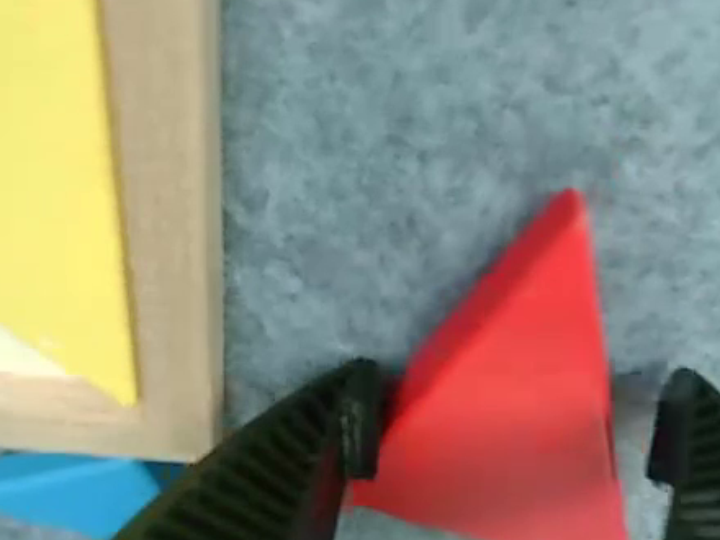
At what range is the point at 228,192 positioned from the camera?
0.326ft

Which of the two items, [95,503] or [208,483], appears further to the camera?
[95,503]

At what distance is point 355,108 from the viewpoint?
90 mm

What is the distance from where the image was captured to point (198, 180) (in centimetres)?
8.7

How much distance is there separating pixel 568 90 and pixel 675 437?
49 millimetres

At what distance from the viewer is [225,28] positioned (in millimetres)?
85

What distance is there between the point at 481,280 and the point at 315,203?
0.026 m

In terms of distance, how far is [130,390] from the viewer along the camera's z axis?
0.110 metres

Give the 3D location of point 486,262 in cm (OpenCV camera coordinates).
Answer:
(1.8, -0.1, 10.4)

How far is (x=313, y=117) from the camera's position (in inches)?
3.59

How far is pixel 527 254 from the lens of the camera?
9.5 cm

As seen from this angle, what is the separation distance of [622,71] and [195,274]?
59mm

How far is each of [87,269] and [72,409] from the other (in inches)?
1.18

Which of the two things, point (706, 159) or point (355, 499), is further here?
point (355, 499)

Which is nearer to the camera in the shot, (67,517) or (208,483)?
(208,483)

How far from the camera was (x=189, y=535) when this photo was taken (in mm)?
85

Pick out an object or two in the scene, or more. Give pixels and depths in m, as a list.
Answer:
- carpet [619,17]: 0.081 m
- tray [153,179]: 0.088 m

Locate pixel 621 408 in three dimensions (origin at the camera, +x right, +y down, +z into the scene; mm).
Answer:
(45, 24, 124)
